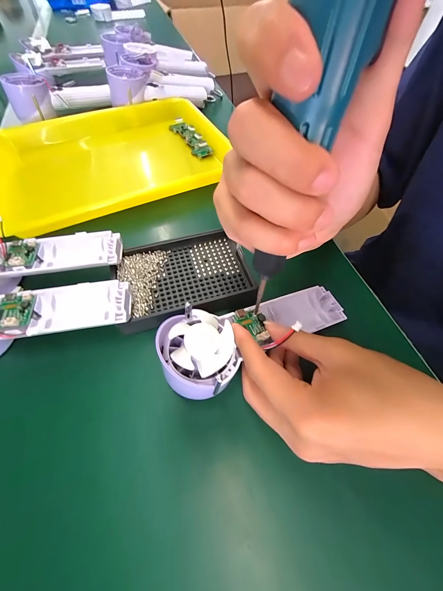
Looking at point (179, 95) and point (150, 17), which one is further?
point (150, 17)

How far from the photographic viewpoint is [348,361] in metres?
0.148

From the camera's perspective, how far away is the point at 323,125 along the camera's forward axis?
9.9 centimetres

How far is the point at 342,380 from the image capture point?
0.138 meters

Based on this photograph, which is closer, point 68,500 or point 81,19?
point 68,500

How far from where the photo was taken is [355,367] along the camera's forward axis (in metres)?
0.143

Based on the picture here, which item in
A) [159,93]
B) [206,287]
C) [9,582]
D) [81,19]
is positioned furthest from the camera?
[81,19]

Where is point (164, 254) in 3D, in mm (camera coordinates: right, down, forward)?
(-64, -46, 260)

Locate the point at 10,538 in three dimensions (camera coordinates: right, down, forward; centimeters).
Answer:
(-30.3, 34.9, 33.7)

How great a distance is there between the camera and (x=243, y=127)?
0.317 feet

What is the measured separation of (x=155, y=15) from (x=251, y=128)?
1292 mm

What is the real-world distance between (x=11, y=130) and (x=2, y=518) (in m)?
0.590

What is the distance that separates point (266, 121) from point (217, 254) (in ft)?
0.565

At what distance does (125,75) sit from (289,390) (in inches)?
22.42

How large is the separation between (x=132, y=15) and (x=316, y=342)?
1232mm

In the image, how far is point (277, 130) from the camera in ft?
0.307

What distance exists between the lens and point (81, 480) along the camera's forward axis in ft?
1.319

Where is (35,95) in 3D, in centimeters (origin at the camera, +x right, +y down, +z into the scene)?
(-29.8, -32.1, 37.6)

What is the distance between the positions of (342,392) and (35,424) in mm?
565

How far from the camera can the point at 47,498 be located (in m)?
0.379

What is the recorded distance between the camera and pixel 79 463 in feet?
1.383

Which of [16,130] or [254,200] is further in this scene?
[16,130]

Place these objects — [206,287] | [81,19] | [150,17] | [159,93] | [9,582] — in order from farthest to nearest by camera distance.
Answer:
[150,17]
[81,19]
[159,93]
[9,582]
[206,287]
